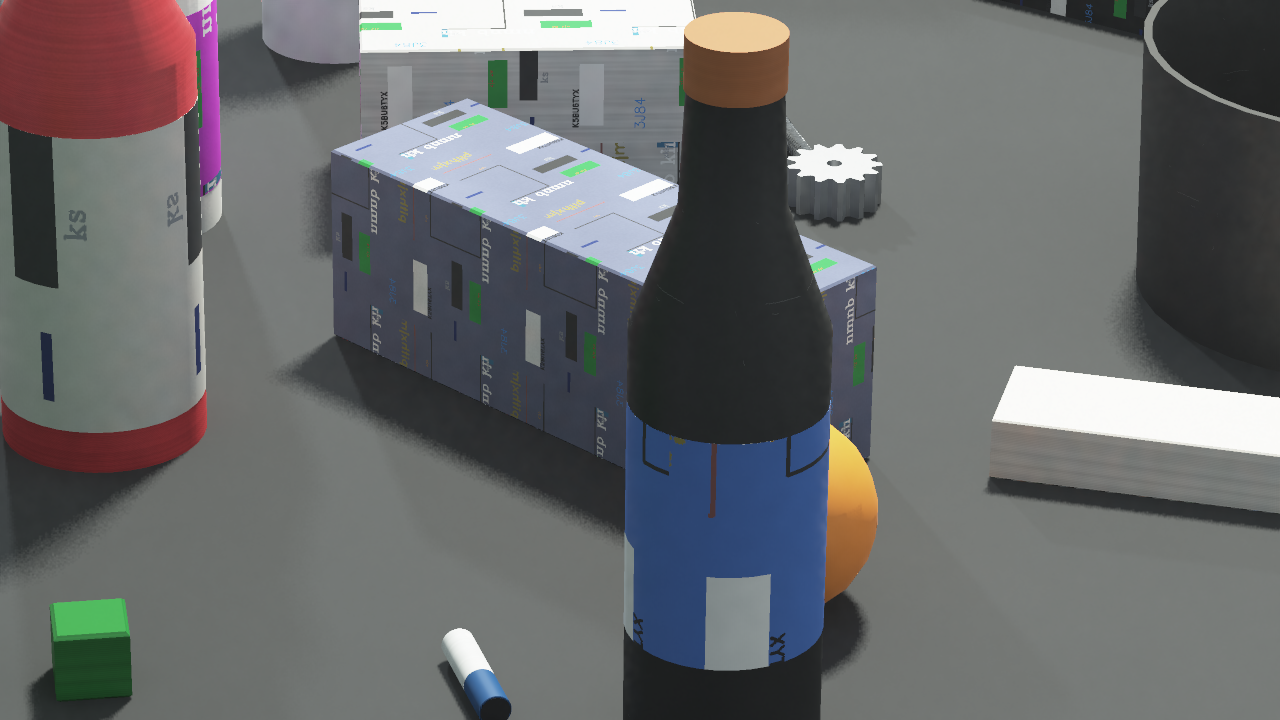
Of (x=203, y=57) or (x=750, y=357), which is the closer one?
(x=750, y=357)

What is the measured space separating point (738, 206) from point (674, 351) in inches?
1.83

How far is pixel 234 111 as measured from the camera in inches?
76.01

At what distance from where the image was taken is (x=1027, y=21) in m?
2.023

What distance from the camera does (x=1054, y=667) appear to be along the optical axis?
5.085ft

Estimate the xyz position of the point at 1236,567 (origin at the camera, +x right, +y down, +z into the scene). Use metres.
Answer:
(0.193, 0.067, 1.610)

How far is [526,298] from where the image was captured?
5.489 feet

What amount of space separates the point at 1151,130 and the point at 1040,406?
0.144 m

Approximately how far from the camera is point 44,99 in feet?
5.253

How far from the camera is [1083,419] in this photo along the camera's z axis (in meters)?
1.655

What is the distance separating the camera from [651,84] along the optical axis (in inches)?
71.61

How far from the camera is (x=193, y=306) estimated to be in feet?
5.434

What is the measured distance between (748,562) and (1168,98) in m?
0.358

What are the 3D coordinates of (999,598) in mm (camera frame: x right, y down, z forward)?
(115, 76, 1589)

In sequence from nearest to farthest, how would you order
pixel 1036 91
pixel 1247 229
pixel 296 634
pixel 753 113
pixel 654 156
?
pixel 753 113 → pixel 296 634 → pixel 1247 229 → pixel 654 156 → pixel 1036 91

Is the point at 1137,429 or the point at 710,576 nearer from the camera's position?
the point at 710,576

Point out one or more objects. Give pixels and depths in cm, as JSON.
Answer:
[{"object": "battery", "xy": [475, 675], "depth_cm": 152.1}, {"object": "bottle", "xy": [728, 412], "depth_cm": 142.8}]

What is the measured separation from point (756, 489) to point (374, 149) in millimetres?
329
